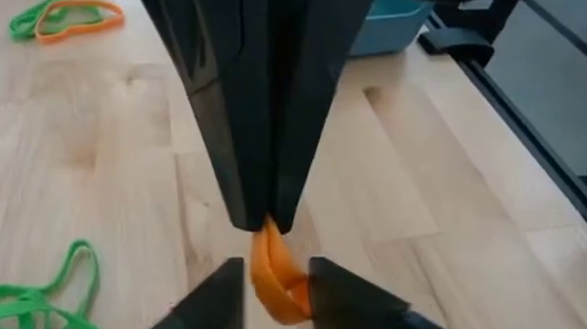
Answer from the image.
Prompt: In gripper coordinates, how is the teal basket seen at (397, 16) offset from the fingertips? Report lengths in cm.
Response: For the jaws to reach the teal basket seen at (397, 16), they need to travel 10.3cm to the right, 8.4cm up and 23.3cm forward.

